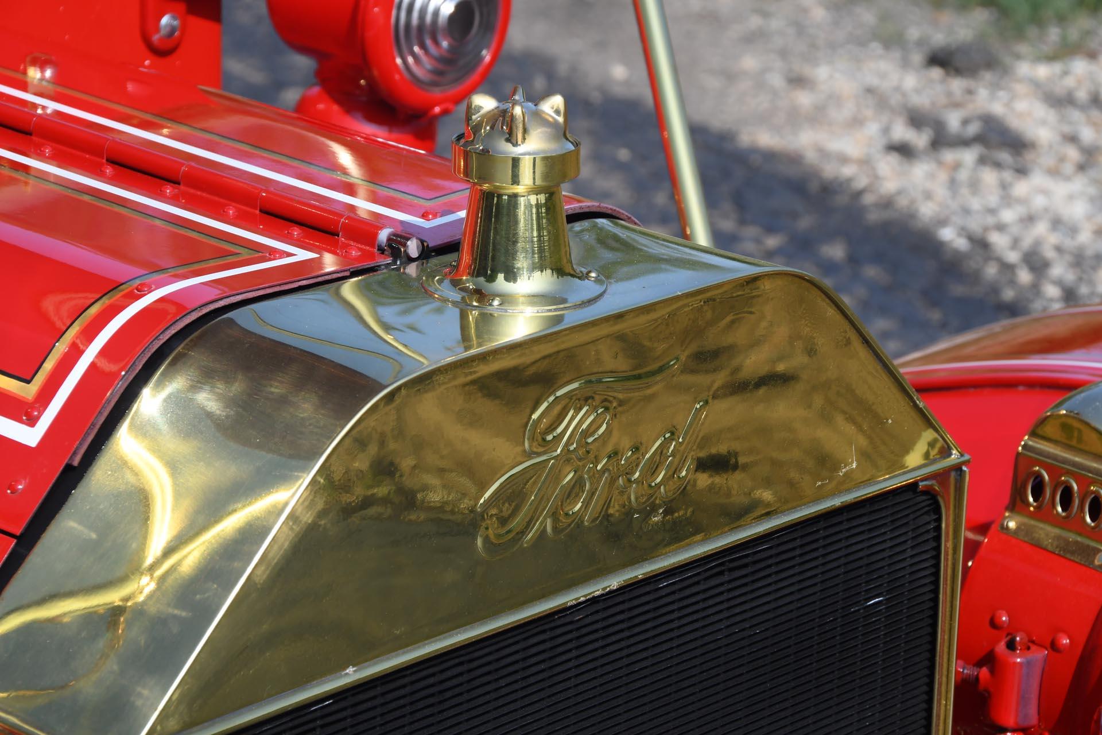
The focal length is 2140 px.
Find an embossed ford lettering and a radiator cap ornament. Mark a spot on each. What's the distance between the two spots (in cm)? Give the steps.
Embossed ford lettering: pixel (588, 461), depth ≈ 121.4 cm
Radiator cap ornament: pixel (515, 209), depth ≈ 122.8 cm
Offset in the image plane ≈ 14.9 cm
Depth offset = 122.8 - 121.4 = 1.4 cm
Straight-line distance = √(offset in the image plane² + depth offset²) = √(14.9² + 1.4²) = 15.0 cm
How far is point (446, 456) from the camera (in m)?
1.162
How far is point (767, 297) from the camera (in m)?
1.293
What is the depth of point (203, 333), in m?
1.194
